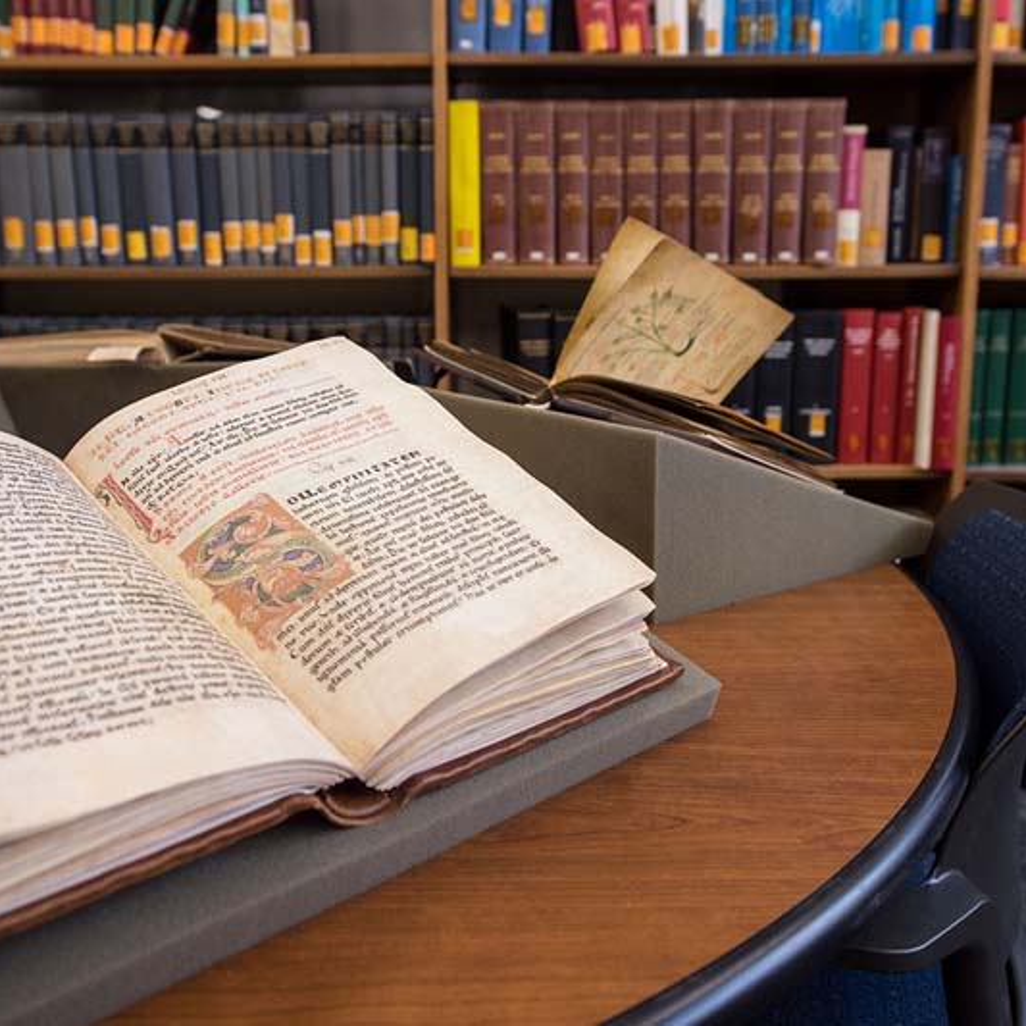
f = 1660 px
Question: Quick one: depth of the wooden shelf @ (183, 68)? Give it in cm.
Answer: 287.5 cm

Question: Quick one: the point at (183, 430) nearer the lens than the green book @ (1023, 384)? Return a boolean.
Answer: true

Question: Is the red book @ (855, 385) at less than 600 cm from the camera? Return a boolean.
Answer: true

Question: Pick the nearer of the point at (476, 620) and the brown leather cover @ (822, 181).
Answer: the point at (476, 620)

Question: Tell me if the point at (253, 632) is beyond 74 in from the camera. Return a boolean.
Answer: false

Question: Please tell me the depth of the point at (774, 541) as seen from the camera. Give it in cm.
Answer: 161.7 cm

